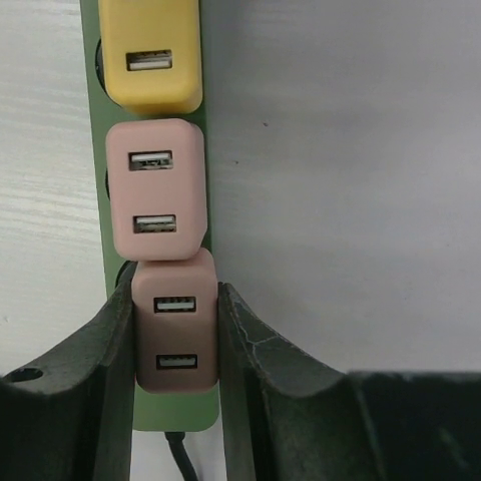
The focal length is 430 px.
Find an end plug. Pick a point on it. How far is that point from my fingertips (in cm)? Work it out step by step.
Where the fingertips would meet: at (177, 291), depth ≈ 15.0 cm
End plug: at (175, 336), depth ≈ 12.6 cm
Ahead = object depth − fingertip depth = 12.6 − 15.0 = -2.4 cm
Right of the fingertips ≈ 0.0 cm
Down from the fingertips ≈ 1.1 cm
Total distance = √(ahead² + right² + down²) = √((-2.4)² + 0.0² + 1.1²) = 2.6 cm
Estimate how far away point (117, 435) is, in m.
0.085
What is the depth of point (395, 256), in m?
0.200
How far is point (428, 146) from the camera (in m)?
0.187
